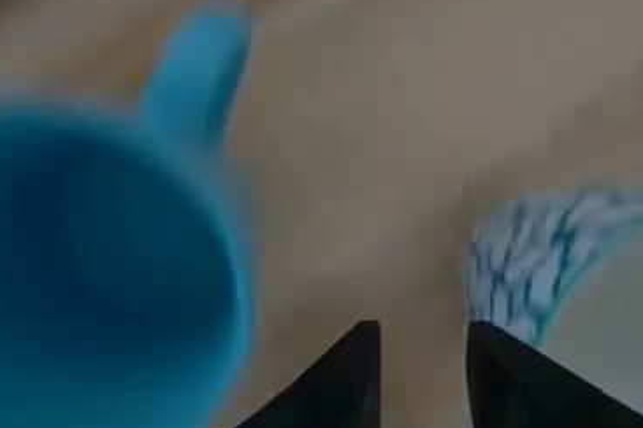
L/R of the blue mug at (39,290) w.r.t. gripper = Left
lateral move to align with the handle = Left 1.8 inches
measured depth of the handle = 4.4 inches
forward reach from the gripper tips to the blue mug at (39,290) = 2.2 inches
